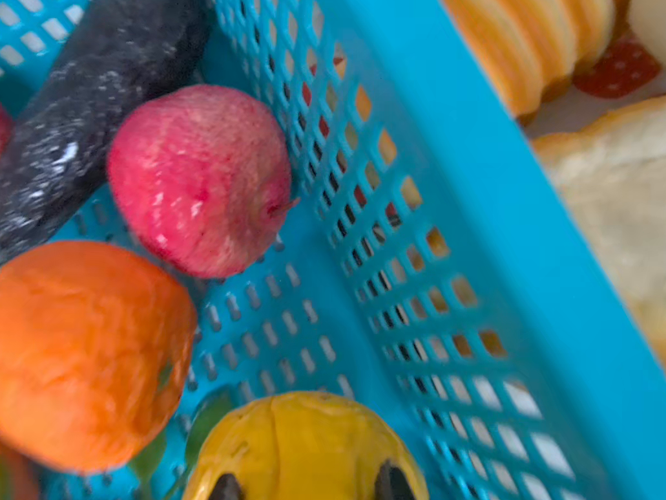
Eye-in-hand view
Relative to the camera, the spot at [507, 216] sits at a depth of 7.3 cm.
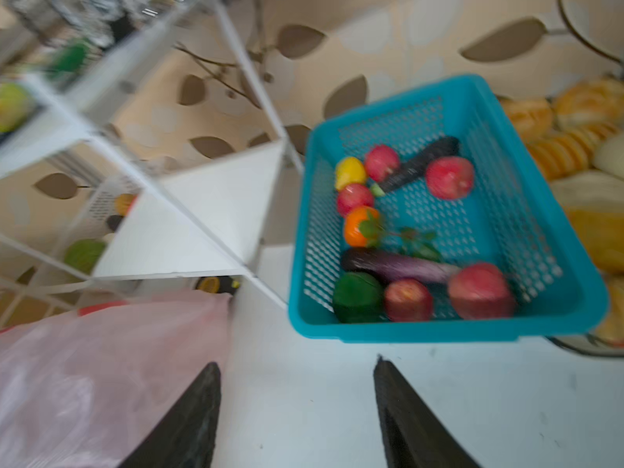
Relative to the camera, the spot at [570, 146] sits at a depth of 33.8 cm.
